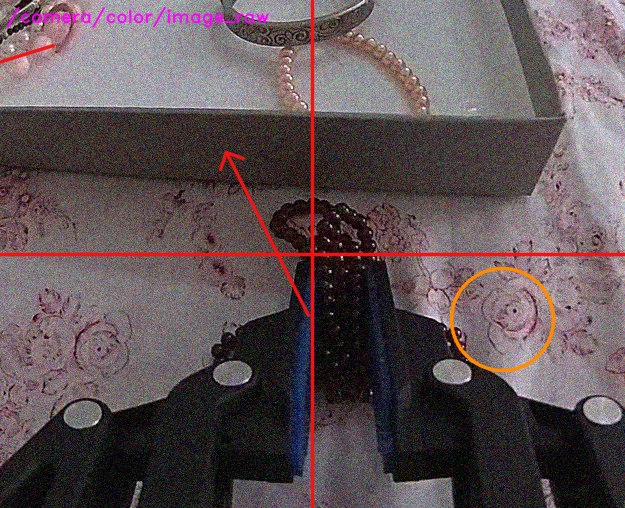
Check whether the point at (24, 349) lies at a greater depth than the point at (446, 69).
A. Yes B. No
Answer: B
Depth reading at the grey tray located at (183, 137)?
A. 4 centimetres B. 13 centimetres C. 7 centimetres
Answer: B
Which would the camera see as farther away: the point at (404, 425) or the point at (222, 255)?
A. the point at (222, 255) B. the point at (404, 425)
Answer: A
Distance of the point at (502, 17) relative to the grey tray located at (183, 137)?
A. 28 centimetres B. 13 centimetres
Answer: B
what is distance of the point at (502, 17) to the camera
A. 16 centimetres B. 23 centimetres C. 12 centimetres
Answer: A
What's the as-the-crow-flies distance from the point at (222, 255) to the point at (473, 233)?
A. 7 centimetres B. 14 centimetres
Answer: A
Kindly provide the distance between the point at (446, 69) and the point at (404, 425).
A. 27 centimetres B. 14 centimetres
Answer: B
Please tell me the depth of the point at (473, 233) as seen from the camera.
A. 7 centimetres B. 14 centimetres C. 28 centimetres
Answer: B
